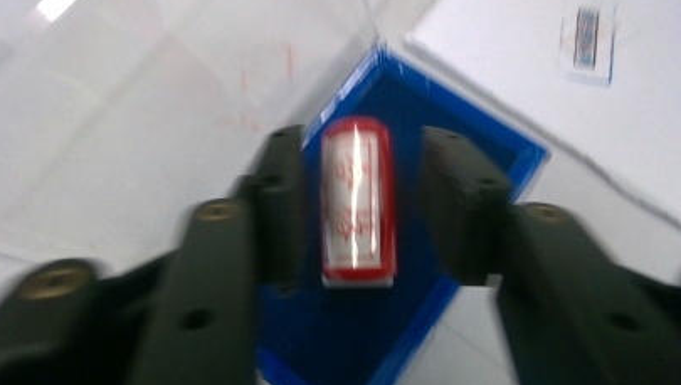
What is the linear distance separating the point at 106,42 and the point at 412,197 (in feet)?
0.553

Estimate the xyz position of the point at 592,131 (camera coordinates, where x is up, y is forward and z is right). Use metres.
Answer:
(0.027, 0.160, 0.111)

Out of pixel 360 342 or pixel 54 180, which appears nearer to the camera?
pixel 360 342

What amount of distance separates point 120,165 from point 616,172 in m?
0.218

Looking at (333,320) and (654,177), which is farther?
(654,177)

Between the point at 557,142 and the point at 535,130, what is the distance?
0.41 inches

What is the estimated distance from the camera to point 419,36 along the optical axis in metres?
0.173

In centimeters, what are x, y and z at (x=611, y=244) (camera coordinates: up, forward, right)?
(-2.1, 14.9, 11.1)

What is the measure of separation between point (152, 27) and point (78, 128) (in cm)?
6.1

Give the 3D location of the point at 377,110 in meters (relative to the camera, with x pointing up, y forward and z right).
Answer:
(0.034, 0.152, 0.015)

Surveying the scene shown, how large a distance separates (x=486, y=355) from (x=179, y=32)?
202 mm

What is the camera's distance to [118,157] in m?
0.165

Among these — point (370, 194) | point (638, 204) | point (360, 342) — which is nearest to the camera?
point (370, 194)

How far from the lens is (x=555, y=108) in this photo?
0.533 ft

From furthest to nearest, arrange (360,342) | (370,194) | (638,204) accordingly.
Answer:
(638,204) → (360,342) → (370,194)

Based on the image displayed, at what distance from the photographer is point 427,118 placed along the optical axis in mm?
151

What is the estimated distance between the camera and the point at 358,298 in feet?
0.441

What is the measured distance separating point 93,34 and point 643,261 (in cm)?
27.2

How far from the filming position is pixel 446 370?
5.52 inches

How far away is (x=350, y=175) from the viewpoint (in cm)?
10.0

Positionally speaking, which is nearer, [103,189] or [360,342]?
[360,342]

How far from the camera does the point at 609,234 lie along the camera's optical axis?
5.91 inches

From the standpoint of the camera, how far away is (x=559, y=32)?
0.171 m
